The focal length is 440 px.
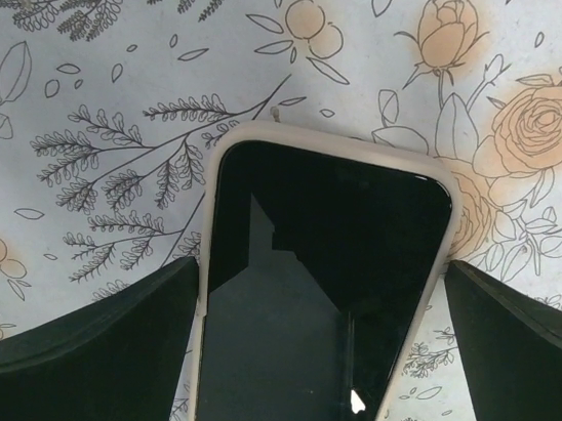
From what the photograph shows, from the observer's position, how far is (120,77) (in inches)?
5.31

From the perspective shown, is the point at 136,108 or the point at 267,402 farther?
the point at 267,402

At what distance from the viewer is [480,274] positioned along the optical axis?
0.122 m

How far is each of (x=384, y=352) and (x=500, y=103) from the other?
92mm

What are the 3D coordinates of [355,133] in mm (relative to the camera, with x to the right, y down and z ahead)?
(23, -23, 131)

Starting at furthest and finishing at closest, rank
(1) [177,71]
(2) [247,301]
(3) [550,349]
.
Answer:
(2) [247,301]
(1) [177,71]
(3) [550,349]

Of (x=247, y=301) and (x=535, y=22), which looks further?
(x=247, y=301)

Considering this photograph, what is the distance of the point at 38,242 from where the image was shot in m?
0.167

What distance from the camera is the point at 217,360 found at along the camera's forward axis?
0.167 m

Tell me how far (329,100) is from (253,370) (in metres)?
0.103

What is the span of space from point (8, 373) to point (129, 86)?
0.092 m

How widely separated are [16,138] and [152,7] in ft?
0.208

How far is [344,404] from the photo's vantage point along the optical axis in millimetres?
168

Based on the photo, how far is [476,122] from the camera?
4.87 inches

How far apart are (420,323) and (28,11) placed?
154mm

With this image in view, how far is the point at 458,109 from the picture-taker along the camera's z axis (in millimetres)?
123

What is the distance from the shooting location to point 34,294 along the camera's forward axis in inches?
7.03

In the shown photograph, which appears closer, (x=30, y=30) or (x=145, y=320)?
(x=145, y=320)

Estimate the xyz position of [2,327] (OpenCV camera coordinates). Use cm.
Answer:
(-11.1, 4.7, 18.9)

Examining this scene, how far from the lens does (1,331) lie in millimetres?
191

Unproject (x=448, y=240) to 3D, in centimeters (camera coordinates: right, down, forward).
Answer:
(5.3, 0.9, 13.3)

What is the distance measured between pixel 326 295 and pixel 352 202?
0.035 meters

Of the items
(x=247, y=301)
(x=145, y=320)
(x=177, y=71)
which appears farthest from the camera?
(x=247, y=301)
